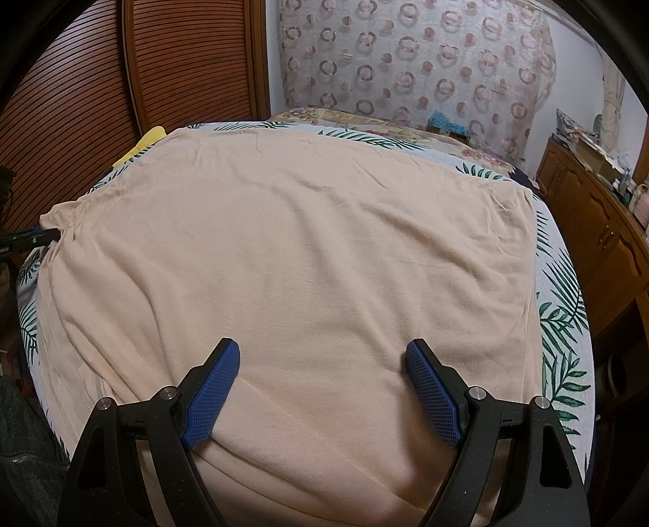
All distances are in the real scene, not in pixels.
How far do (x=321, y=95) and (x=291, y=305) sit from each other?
2258 millimetres

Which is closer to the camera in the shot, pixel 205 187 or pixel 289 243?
pixel 289 243

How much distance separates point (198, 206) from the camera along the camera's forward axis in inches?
7.83

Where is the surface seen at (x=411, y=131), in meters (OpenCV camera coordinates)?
(0.482, -0.798, 1.167)

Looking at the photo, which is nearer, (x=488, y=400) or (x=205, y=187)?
(x=488, y=400)

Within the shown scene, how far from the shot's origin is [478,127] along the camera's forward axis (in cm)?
141.9

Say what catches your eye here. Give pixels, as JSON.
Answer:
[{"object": "garment", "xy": [304, 243]}]

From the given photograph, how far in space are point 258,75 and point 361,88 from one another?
38.02 inches

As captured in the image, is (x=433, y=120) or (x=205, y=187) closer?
(x=205, y=187)

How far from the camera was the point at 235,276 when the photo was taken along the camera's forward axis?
14.9 cm

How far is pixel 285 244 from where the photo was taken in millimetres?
164

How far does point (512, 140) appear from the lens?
4.368 ft

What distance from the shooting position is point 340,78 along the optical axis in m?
1.582

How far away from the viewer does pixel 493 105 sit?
48.24 inches

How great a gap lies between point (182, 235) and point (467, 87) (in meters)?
2.107

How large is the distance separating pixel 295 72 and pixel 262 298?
2359 millimetres

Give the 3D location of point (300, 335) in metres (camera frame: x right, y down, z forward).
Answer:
(-0.012, 0.030, 0.124)

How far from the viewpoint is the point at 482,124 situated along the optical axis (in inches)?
54.23
